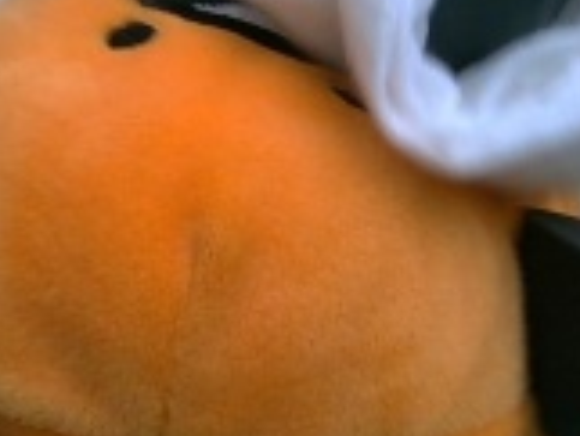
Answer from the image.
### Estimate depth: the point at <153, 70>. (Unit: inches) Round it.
3 inches or so.

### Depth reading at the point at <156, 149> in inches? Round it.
Approximately 3 inches.

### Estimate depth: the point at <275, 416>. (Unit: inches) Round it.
Depth: 3 inches.

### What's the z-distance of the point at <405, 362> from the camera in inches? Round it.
It's 3 inches away.

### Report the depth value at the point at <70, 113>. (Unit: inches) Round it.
About 3 inches.

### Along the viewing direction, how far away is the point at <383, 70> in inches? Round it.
Roughly 3 inches.

